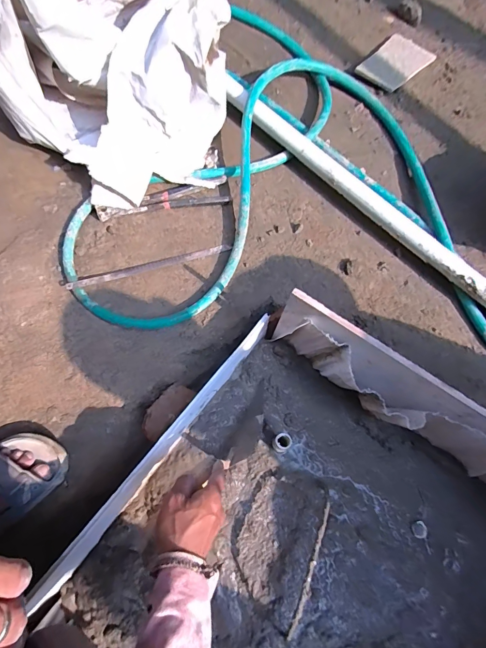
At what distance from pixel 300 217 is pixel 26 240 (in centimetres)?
50.5

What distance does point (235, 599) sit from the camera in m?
0.462

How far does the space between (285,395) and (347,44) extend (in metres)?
0.815

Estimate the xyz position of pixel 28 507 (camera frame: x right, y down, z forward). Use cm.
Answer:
(-30.4, 26.0, 44.4)

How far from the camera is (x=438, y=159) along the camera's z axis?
81.0cm

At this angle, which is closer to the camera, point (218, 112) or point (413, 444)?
point (413, 444)

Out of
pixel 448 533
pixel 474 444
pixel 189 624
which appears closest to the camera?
pixel 189 624

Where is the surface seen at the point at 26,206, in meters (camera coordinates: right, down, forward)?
(-0.408, -0.214, 0.653)

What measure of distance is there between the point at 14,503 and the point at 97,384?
204 mm

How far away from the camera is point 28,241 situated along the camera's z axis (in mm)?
618

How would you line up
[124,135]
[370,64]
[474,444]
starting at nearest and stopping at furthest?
1. [474,444]
2. [124,135]
3. [370,64]

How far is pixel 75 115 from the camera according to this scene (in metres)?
0.744

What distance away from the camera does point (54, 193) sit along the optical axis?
26.34 inches

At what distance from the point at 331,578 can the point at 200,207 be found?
654mm

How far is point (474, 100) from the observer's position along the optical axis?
0.890m

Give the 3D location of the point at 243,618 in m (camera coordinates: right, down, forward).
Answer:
(-0.001, 0.416, 0.458)

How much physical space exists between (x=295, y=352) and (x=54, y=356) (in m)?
0.402

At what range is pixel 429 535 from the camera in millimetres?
532

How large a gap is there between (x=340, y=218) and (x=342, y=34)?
48.3cm

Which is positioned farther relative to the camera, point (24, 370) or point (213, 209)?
point (213, 209)

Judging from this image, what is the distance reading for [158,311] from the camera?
61.6cm

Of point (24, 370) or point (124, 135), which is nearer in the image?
point (24, 370)

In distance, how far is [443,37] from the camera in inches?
37.28
